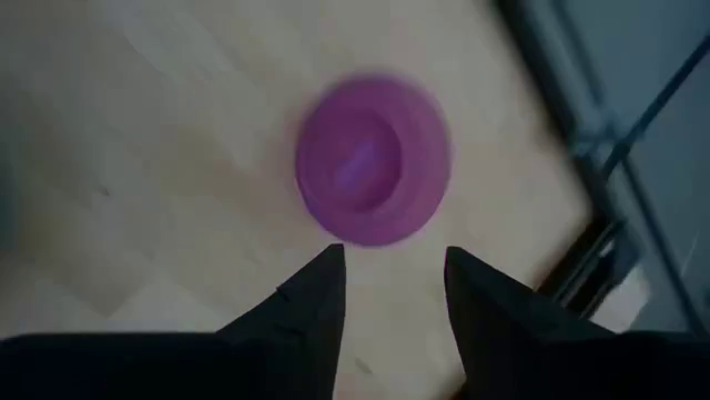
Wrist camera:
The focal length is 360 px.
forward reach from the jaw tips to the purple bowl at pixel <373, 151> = 0.195 m
